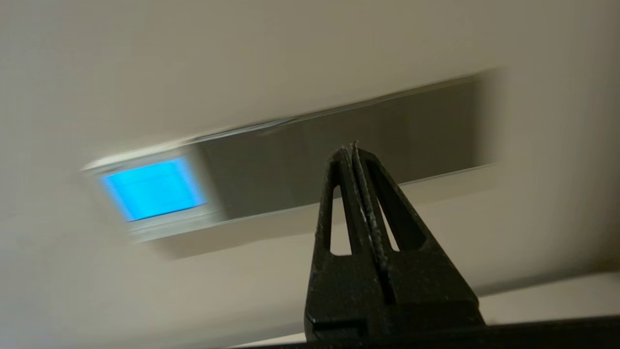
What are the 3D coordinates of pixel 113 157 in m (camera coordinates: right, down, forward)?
(-0.170, -0.016, 0.263)

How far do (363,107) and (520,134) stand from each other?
0.157 meters

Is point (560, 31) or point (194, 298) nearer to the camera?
point (560, 31)

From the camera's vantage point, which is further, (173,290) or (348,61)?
(173,290)

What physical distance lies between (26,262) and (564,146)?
546mm

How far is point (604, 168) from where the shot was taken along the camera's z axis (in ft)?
1.040

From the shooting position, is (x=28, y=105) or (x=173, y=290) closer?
(x=28, y=105)

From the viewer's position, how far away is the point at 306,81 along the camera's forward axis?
24.8 centimetres

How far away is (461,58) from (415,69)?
0.038m

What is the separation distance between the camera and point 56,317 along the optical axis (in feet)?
1.149

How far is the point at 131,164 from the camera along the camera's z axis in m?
0.265

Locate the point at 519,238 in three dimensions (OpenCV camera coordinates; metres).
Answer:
(0.237, 0.071, 0.354)

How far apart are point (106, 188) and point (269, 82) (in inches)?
6.78

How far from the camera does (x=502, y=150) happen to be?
0.971 ft

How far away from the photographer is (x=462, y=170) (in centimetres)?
30.3

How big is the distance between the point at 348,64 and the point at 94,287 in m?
0.349

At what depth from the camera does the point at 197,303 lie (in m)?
0.357

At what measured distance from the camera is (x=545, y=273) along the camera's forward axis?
387mm

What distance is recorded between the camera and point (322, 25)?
229 millimetres

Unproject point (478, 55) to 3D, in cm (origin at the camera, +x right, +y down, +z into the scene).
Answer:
(13.4, -9.8, 25.0)

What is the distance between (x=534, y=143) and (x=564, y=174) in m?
0.059
